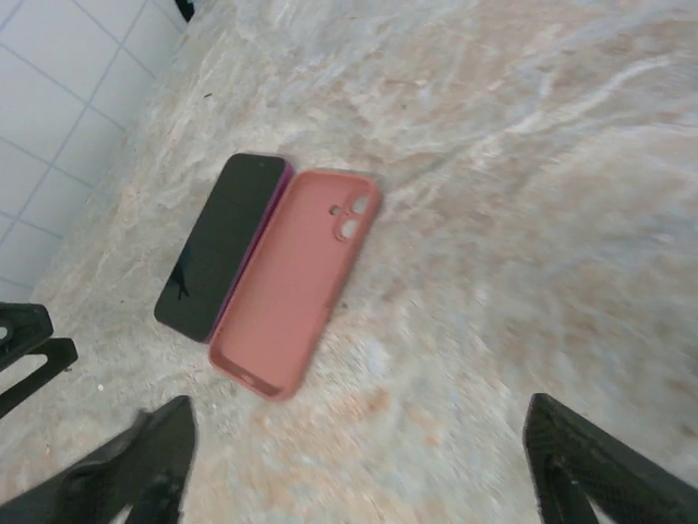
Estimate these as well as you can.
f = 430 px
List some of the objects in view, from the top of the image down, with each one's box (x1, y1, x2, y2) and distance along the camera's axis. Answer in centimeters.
- black smartphone: [155, 154, 292, 342], 31.5 cm
- pink phone case: [209, 170, 381, 401], 27.3 cm

